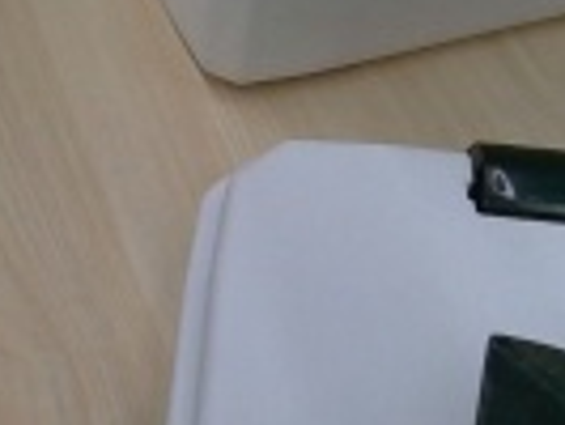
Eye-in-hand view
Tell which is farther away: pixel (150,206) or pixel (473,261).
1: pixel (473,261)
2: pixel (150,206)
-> 2
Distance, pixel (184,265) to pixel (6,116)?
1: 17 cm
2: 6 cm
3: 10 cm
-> 2
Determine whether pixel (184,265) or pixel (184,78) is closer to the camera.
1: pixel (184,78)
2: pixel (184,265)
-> 2
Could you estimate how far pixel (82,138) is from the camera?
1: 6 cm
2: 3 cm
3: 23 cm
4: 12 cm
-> 3
